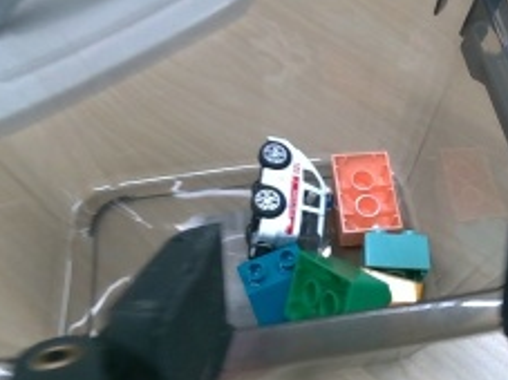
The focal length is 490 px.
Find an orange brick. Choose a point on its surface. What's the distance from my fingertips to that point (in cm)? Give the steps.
Where the fingertips would meet: at (362, 253), depth ≈ 11.2 cm
Orange brick: at (365, 191), depth ≈ 26.6 cm
Ahead = object depth - fingertip depth = 26.6 - 11.2 = 15.4 cm
Right of the fingertips ≈ 1.4 cm
Down from the fingertips ≈ -2.5 cm
Total distance = sqrt(ahead^2 + right^2 + down^2) = sqrt(15.4^2 + 1.4^2 + (-2.5)^2) = 15.7 cm
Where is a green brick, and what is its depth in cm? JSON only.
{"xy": [332, 287], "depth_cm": 21.4}
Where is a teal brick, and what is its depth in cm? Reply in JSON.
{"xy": [397, 251], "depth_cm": 23.9}
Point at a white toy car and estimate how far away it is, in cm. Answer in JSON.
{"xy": [285, 197], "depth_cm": 23.9}
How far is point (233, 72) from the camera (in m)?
0.336
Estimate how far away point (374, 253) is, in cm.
23.9
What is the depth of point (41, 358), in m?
0.065
